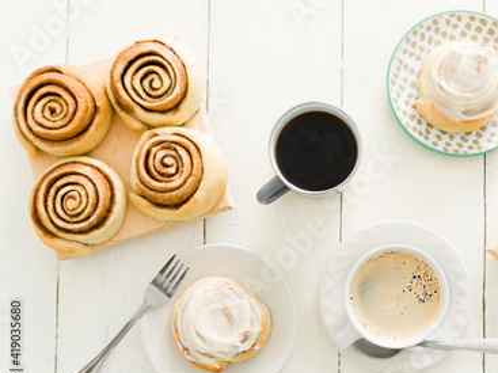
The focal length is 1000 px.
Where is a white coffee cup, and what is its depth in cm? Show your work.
Pixel: (384, 341)
Edge pixels: (338, 345), (440, 267)
Size in the image = sqrt((440 - 338)^2 + (345 - 267)^2) = 128 px
Physical size ≈ 12.4 cm
Distance from the camera = focal length * physical size / size in the image = 1000 * 12.4 / 128 = 96.9 cm
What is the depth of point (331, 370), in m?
1.046
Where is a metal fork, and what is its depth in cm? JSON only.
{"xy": [151, 301], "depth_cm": 101.5}
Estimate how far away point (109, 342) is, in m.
1.047
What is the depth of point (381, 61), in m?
1.063
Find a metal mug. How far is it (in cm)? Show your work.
Pixel: (280, 179)
Edge pixels: (261, 202), (341, 109)
Size in the image = sqrt((341 - 261)^2 + (202 - 109)^2) = 123 px
Physical size ≈ 11.9 cm
Distance from the camera = focal length * physical size / size in the image = 1000 * 11.9 / 123 = 96.7 cm
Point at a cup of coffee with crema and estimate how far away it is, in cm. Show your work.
Pixel: (394, 297)
Edge pixels: (338, 341), (437, 265)
Size in the image = sqrt((437 - 338)^2 + (341 - 265)^2) = 125 px
Physical size ≈ 12.4 cm
Distance from the camera = focal length * physical size / size in the image = 1000 * 12.4 / 125 = 99.2 cm
